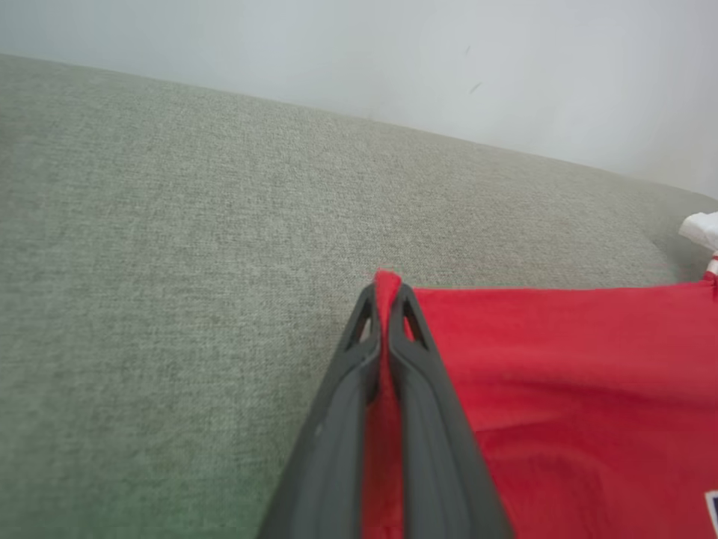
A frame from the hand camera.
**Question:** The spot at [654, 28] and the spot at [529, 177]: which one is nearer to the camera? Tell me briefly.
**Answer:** The spot at [529, 177] is nearer the lens.

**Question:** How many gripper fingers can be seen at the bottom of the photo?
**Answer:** There are two gripper fingers.

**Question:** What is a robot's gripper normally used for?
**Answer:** Grasping and holding objects.

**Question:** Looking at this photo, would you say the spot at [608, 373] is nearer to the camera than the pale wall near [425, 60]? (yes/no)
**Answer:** yes

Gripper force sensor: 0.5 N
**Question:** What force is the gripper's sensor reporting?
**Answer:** 0.5 N

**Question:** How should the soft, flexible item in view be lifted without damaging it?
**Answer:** Pinch it gently and lift slowly.

